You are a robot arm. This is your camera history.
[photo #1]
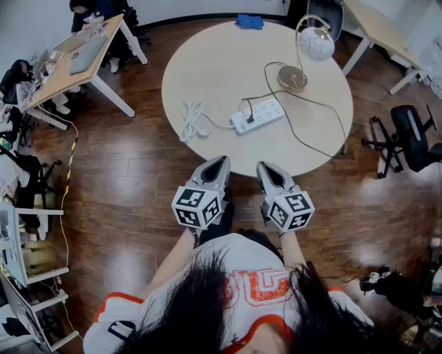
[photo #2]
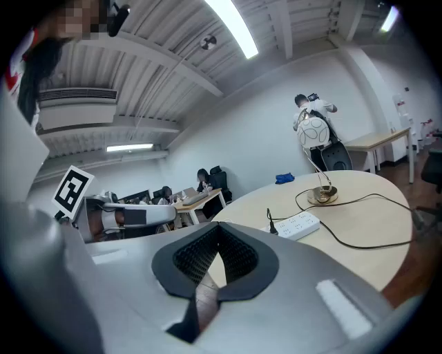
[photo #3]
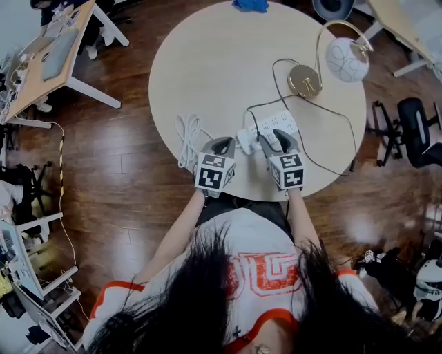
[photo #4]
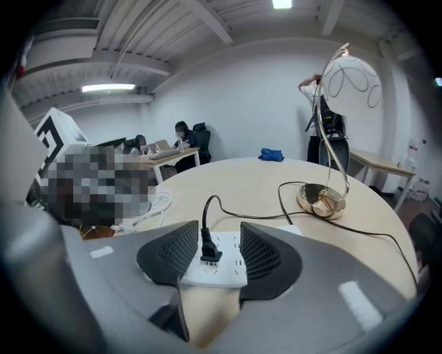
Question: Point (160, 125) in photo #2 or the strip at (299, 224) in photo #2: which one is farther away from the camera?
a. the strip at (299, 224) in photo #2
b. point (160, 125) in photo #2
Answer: b.

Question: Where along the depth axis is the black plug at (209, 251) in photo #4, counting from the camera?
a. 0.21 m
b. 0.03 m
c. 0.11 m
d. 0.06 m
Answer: c.

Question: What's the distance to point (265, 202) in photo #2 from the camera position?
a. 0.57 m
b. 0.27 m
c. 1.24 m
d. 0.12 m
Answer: a.

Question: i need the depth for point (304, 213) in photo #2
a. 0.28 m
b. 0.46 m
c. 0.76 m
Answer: a.

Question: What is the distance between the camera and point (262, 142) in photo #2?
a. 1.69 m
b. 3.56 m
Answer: a.

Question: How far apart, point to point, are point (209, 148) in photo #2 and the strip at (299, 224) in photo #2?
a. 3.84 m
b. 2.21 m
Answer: b.

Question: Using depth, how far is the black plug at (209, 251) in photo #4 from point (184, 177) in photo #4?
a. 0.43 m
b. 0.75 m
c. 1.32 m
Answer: a.

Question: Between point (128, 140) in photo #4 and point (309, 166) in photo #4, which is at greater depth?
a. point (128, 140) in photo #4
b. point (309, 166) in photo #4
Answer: a.

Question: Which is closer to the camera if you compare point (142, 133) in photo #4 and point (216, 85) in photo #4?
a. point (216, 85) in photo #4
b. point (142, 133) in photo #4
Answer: a.

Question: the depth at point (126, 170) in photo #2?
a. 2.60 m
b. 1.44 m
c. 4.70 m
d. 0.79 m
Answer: a.

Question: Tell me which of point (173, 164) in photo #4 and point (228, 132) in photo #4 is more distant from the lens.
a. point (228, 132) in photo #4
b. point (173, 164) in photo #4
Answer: b.

